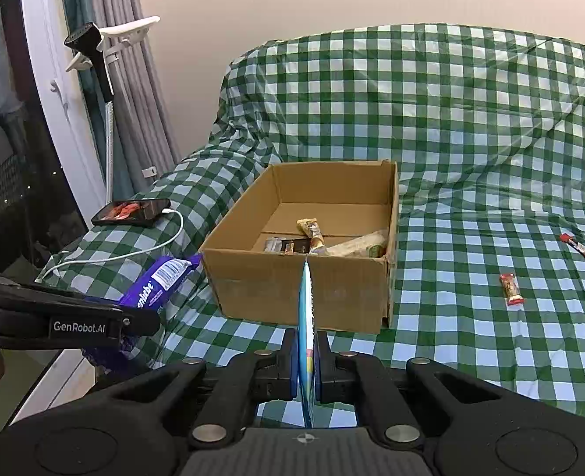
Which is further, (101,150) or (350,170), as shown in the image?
(101,150)

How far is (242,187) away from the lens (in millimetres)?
774

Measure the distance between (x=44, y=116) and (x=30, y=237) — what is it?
0.627 metres

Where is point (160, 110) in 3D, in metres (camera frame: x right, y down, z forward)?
(-0.506, -0.492, 1.122)

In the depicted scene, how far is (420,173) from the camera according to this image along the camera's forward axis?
0.729 metres

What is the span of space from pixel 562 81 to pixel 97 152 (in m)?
1.420

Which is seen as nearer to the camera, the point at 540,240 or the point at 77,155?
the point at 540,240

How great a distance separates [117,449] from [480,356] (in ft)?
1.471

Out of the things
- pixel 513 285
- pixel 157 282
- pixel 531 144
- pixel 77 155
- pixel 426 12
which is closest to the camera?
pixel 157 282

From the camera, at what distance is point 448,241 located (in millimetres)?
599

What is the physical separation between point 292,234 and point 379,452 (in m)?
0.615

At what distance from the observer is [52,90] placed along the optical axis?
880 millimetres

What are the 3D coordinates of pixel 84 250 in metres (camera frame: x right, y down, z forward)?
(-0.350, 0.015, 0.471)

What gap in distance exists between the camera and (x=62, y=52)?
82.7 centimetres

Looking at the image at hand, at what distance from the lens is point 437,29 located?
0.634 m

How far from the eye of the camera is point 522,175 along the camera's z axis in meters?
0.646

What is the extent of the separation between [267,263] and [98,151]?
0.899 metres

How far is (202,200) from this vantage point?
64.6 centimetres

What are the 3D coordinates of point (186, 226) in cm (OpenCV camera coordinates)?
(-19.7, -2.3, 58.6)

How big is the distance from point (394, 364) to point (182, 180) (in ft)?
1.780

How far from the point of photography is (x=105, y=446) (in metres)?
0.044

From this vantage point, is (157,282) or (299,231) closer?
(157,282)

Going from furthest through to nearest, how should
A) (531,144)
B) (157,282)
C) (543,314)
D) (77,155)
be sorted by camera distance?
1. (77,155)
2. (531,144)
3. (543,314)
4. (157,282)
